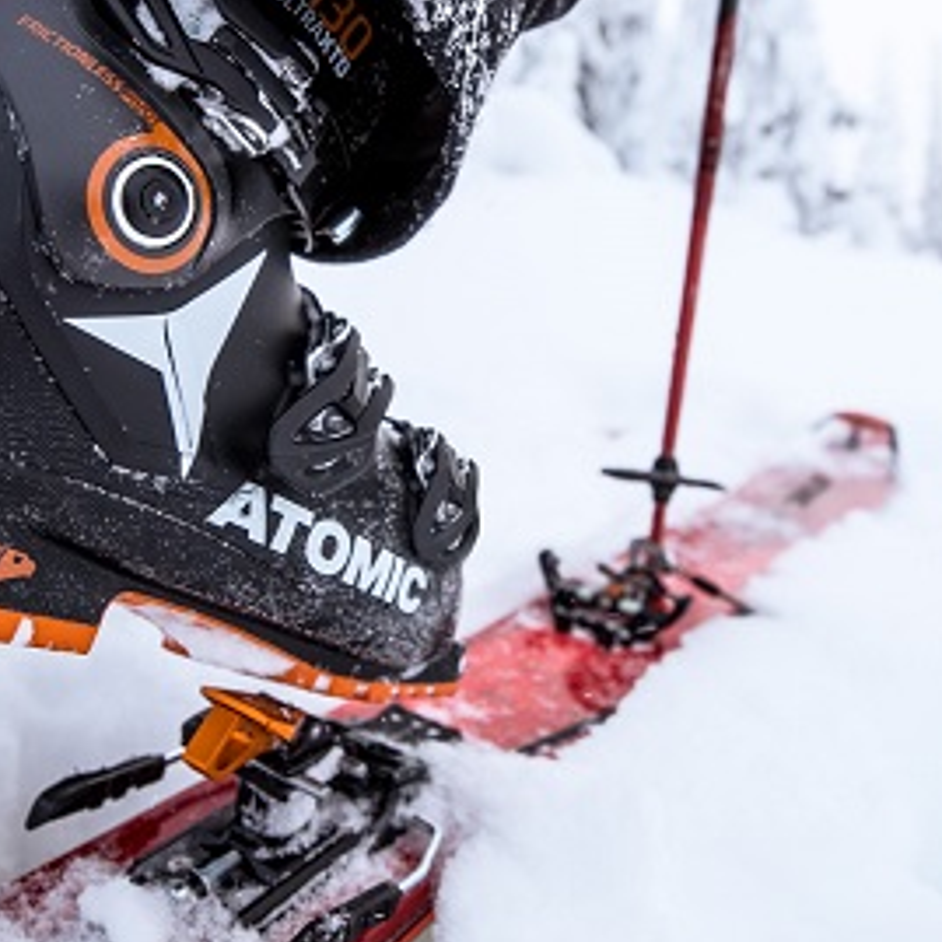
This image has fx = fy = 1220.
The width across the red ski @ column 365, row 765 works out to 92 millimetres.
Of the two, the red ski @ column 365, row 765 and the black ski boot @ column 57, row 320, the one nearest the camera is the black ski boot.
The vector from the black ski boot @ column 57, row 320 to the red ski @ column 365, row 765 has a length of 246 millimetres.
